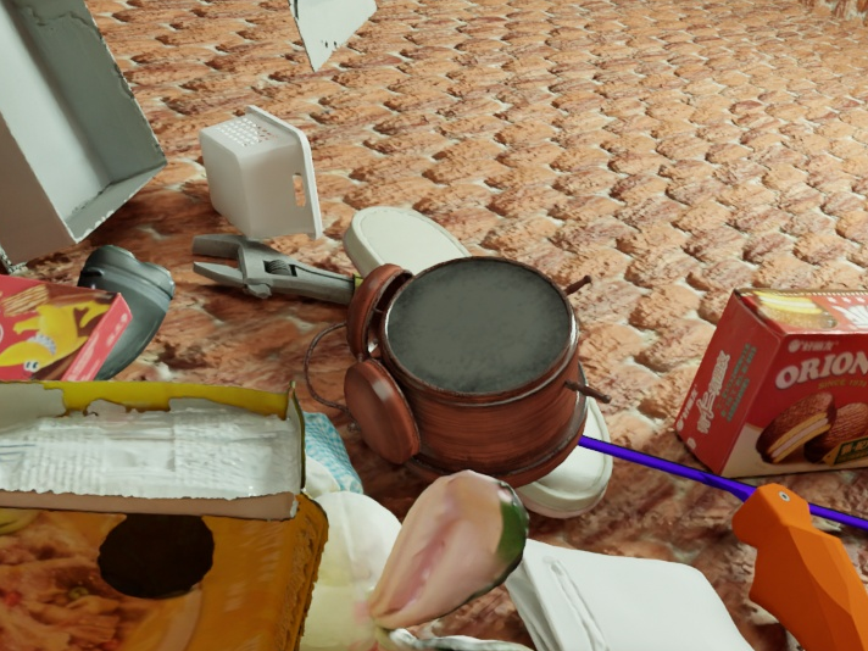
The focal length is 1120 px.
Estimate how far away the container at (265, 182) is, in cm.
83.1
